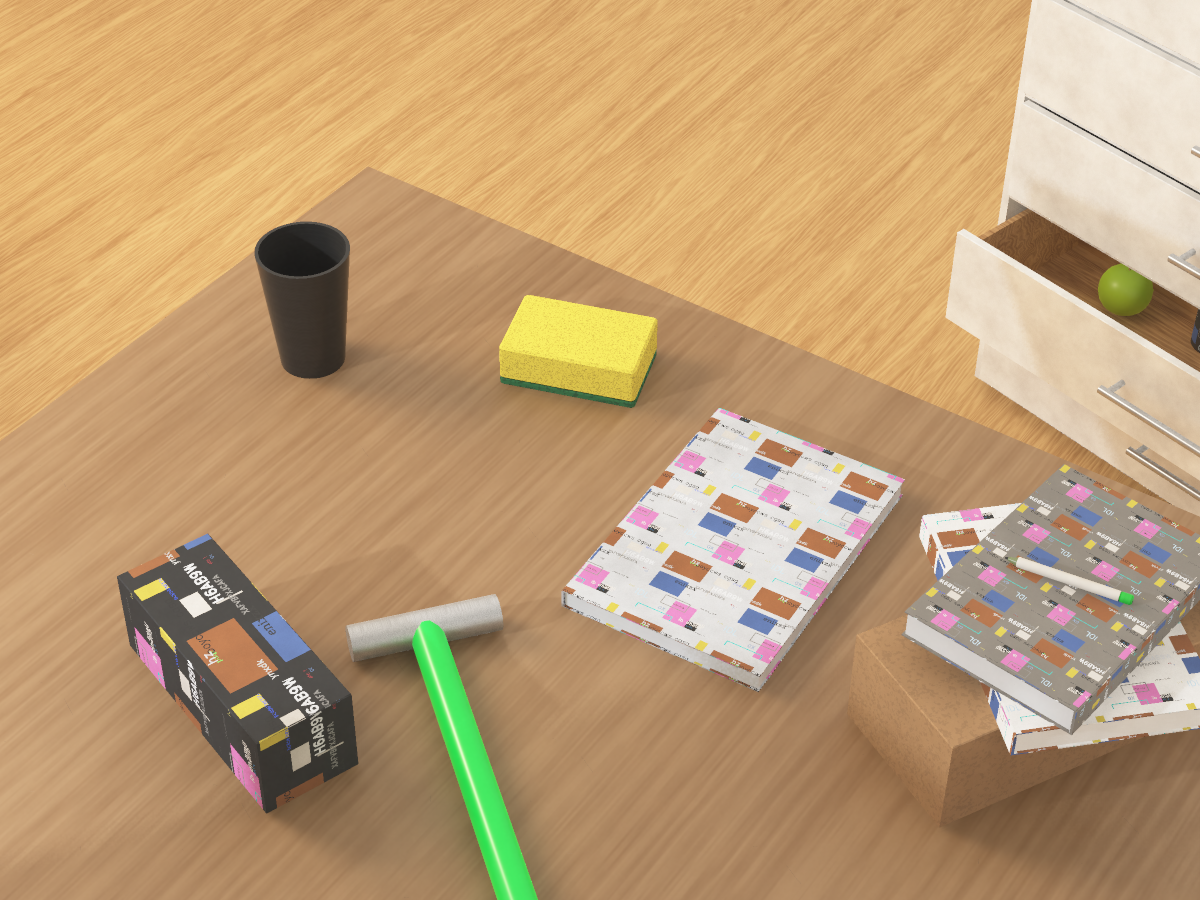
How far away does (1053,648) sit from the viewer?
1.463 m

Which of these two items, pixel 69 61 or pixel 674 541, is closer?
pixel 674 541

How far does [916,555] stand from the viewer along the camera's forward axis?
1704 millimetres

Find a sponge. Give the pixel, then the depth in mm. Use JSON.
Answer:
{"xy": [578, 351], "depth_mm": 1821}

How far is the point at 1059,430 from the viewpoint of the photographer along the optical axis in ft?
9.790

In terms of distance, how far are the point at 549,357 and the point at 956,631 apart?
1.572 ft

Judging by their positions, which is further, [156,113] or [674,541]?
[156,113]

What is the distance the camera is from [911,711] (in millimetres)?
1493

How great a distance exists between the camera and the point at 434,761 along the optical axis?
1.551 m

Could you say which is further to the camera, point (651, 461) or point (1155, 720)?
point (651, 461)

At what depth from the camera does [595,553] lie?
168.0 cm

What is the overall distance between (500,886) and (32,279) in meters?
2.005

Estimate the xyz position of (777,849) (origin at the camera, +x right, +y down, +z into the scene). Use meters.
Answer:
(0.117, 0.264, 1.497)

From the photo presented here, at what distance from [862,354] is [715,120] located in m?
0.604

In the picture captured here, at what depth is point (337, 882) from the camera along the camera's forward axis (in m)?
1.474

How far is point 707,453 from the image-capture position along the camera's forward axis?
69.42 inches

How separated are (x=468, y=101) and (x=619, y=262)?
48.1 centimetres

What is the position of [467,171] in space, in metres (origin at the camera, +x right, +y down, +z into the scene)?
(-0.201, -0.423, 3.440)

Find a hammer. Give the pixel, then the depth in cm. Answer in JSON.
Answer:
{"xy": [456, 720], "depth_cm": 154.5}
